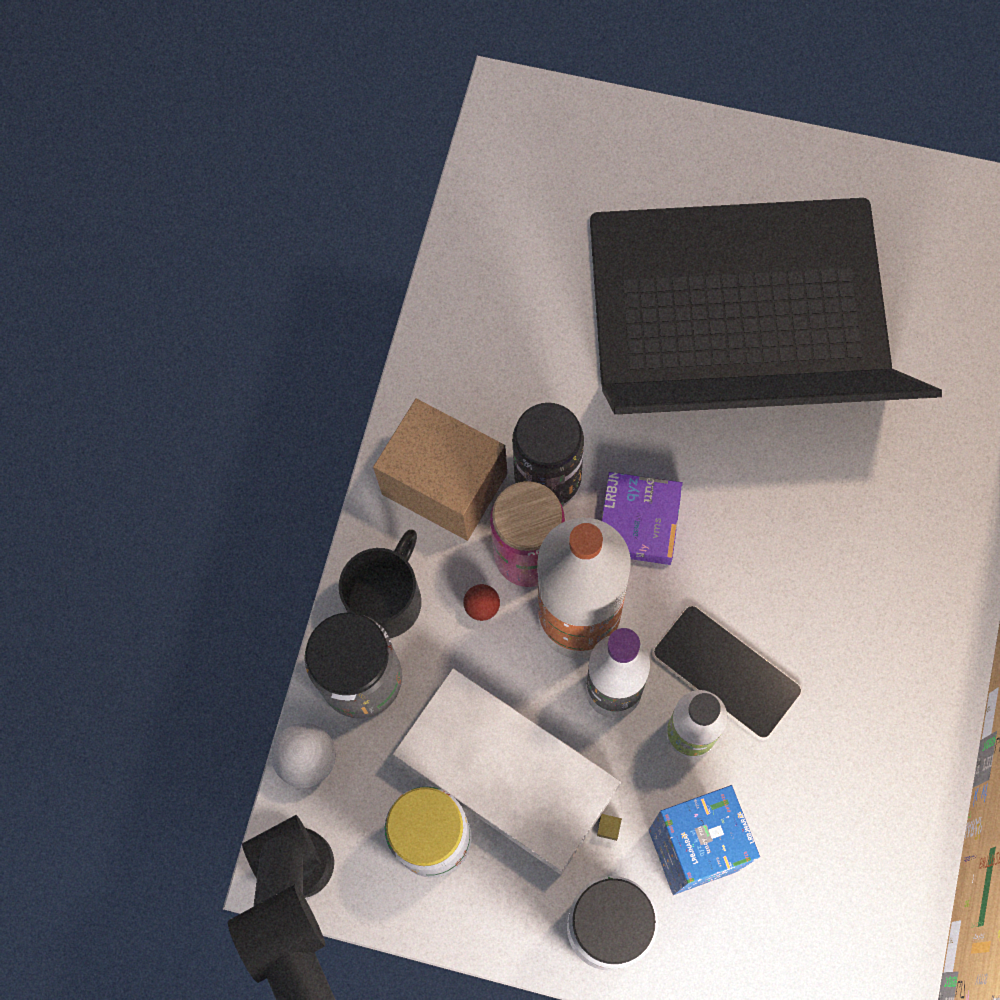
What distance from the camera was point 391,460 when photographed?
1.65m

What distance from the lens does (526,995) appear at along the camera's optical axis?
233.5cm

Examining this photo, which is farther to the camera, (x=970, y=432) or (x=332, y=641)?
(x=970, y=432)

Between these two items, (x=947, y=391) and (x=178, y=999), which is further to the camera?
(x=178, y=999)

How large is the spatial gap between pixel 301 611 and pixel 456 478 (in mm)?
949

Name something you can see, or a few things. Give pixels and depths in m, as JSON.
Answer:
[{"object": "jar", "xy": [523, 529], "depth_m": 1.564}, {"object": "bottle", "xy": [696, 723], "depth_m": 1.514}]

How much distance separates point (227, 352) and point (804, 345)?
121.6 cm

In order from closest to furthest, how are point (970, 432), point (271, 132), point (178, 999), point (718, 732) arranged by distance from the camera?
point (718, 732)
point (970, 432)
point (178, 999)
point (271, 132)

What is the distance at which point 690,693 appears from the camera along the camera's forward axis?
1.55m

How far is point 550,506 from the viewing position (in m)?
1.57

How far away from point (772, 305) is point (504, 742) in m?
0.59

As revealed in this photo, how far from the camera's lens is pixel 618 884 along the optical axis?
4.773 ft

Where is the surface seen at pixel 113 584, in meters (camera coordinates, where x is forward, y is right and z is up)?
(2.548, -0.633, -0.138)

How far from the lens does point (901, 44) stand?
281.5cm

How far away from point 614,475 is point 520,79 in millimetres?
531

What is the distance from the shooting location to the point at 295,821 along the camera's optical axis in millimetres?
1487

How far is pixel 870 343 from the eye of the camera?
5.794ft

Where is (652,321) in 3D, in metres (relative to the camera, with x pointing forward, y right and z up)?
(1.781, 0.175, 0.204)
